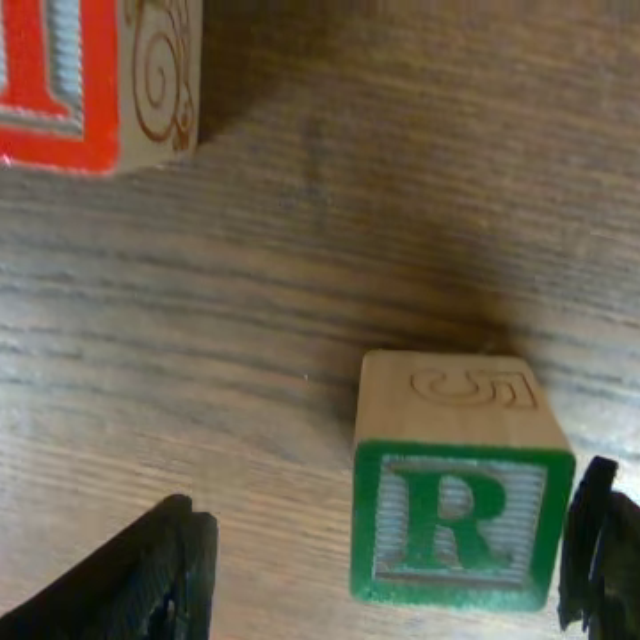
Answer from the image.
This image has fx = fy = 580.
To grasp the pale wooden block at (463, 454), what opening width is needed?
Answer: 30 millimeters.
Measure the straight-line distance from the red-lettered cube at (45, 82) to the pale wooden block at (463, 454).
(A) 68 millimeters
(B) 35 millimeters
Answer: A
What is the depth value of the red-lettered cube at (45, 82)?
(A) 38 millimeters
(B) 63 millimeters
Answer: B
